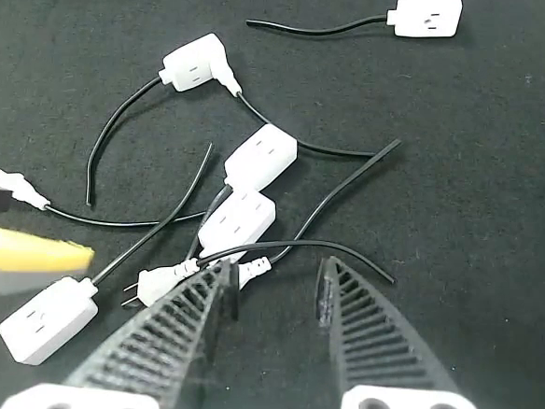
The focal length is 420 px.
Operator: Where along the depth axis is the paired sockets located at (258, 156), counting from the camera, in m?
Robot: 0.290 metres
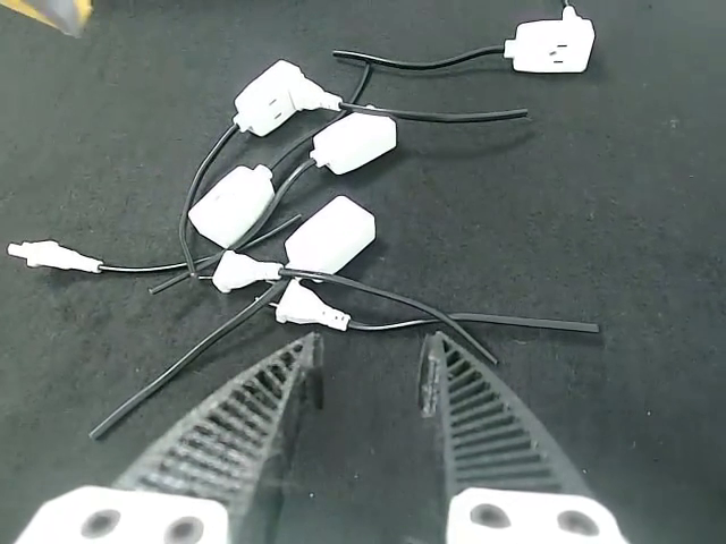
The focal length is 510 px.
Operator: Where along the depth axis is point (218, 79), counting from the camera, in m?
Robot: 0.395 metres
